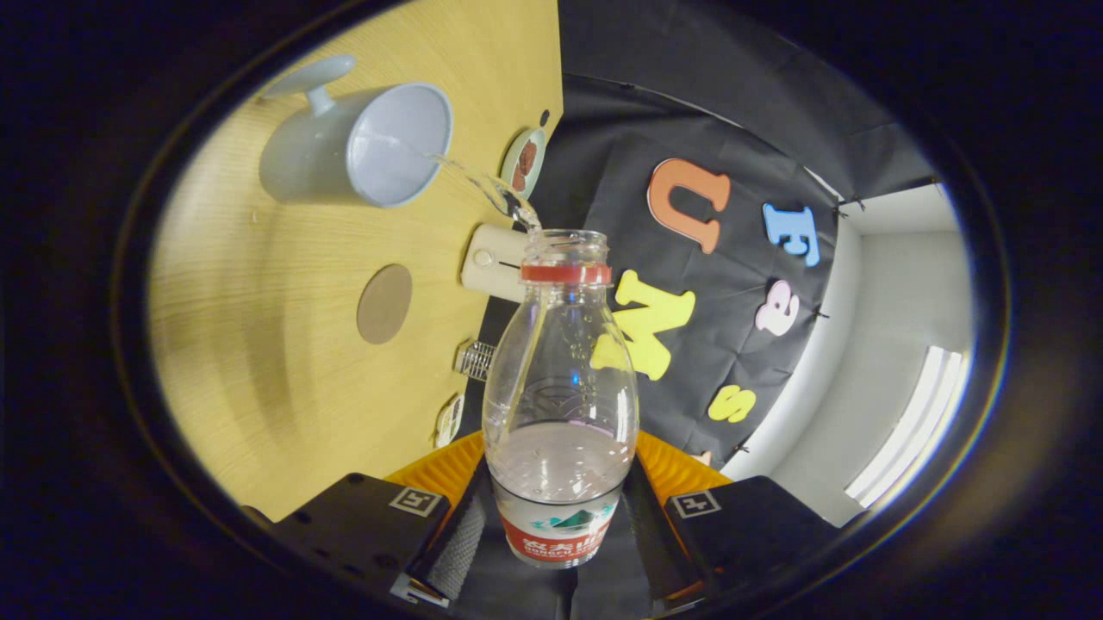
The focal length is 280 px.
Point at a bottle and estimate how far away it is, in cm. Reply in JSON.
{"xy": [561, 403], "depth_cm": 8.4}
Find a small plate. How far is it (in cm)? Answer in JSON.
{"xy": [534, 136], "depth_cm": 43.7}
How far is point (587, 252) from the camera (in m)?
0.089
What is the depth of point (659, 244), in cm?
79.3
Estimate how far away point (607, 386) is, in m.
0.088
